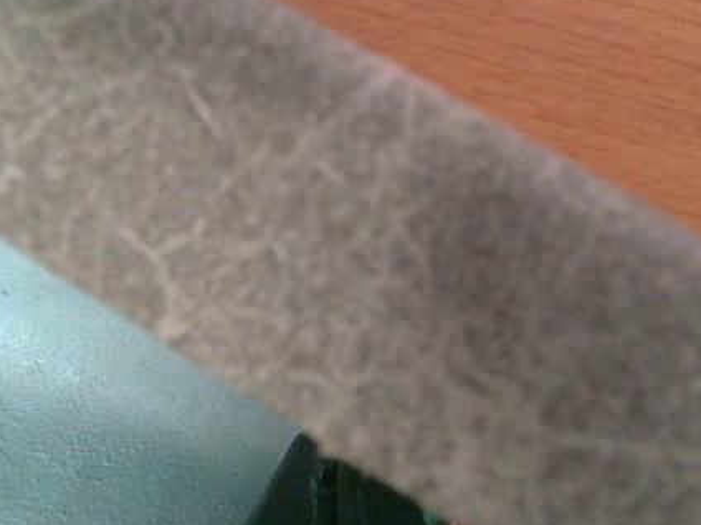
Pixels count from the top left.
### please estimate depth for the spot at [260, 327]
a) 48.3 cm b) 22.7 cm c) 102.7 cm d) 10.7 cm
d

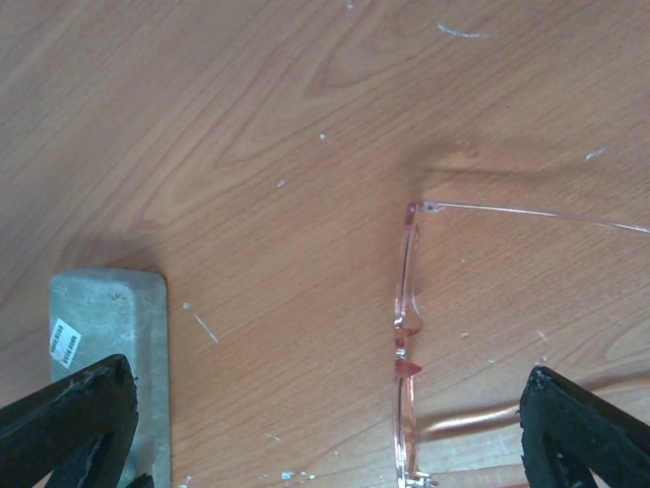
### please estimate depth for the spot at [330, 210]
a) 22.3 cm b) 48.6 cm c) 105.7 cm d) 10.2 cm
a

